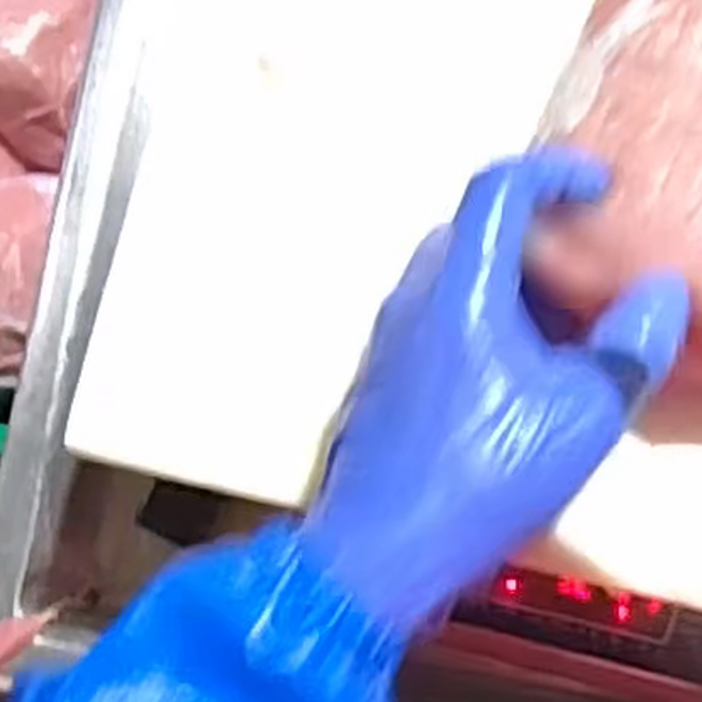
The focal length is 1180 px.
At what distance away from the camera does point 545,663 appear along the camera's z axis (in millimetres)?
517

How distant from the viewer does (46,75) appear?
680mm

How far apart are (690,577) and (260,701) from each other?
168 millimetres

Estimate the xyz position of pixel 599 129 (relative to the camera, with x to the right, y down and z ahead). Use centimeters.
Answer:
(8.0, -7.0, 39.5)

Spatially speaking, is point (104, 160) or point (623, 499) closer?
point (623, 499)

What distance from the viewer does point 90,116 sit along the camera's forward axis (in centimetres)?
58.5

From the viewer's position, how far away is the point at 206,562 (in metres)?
0.332

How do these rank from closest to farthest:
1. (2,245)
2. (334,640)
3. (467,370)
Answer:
(334,640), (467,370), (2,245)

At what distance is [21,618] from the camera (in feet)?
1.734

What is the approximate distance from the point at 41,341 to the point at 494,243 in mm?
282

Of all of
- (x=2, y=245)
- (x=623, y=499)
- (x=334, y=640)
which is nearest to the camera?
(x=334, y=640)

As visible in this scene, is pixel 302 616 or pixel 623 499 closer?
pixel 302 616

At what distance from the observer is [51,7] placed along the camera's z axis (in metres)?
0.693

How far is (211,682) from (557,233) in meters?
0.182

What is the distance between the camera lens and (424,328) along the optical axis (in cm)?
35.3

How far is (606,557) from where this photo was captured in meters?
0.399

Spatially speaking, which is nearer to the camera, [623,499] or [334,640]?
[334,640]

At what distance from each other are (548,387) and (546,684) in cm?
23.3

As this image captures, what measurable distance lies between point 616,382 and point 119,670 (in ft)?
0.528

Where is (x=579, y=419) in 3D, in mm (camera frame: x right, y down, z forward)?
(64, 20, 335)

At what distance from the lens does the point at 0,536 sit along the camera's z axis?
537 mm

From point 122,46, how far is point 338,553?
348 millimetres

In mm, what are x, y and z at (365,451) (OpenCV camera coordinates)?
(4, 30, 342)
